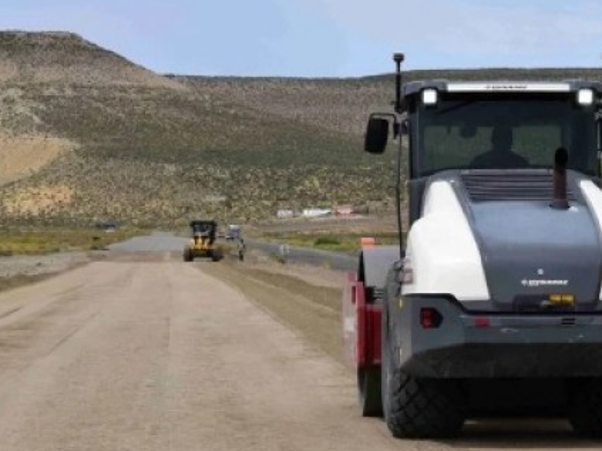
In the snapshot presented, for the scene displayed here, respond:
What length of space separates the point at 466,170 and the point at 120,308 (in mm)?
26064

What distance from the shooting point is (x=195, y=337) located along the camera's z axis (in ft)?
94.0

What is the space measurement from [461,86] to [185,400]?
548 centimetres

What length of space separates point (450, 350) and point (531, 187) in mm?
1880

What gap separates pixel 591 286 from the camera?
12626 millimetres

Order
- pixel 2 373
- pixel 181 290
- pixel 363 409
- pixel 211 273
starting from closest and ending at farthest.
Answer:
pixel 363 409, pixel 2 373, pixel 181 290, pixel 211 273

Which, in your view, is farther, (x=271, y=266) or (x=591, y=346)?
(x=271, y=266)

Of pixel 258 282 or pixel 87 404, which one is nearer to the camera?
pixel 87 404

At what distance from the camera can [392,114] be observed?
48.0ft

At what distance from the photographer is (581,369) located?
12847 millimetres

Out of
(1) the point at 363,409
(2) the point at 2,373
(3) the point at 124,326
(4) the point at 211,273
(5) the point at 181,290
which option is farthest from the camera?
(4) the point at 211,273

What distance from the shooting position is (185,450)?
539 inches

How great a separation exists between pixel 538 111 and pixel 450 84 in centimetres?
80

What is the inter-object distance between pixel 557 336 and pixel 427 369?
3.44ft

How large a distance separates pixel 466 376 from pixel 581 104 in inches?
108

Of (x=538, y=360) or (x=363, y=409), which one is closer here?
(x=538, y=360)

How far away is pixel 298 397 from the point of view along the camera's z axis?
18173 mm

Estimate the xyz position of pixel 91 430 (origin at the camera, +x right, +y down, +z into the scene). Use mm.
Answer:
(-1879, 1841, 15119)

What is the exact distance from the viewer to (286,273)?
65743mm

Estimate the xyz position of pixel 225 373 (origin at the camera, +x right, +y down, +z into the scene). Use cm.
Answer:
(-96, 188, 2142)

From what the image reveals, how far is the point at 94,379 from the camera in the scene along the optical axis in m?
20.6

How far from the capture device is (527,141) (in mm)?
14279

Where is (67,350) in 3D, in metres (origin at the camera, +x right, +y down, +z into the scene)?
(-3.55, 1.90, 25.58)
